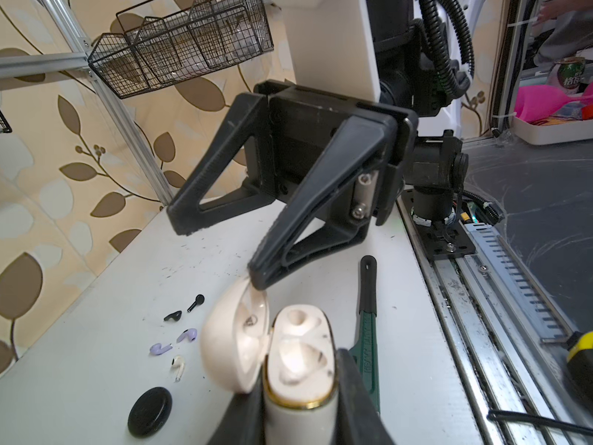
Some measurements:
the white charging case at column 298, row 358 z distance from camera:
7.3 centimetres
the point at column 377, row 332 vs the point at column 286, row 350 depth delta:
24.4 centimetres
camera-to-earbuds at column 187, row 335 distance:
38.8 centimetres
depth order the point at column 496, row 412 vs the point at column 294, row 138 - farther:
The point at column 496, row 412
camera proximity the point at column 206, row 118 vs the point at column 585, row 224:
The point at column 585, row 224
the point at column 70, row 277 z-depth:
57.7 centimetres
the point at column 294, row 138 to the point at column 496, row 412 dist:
29.4 centimetres
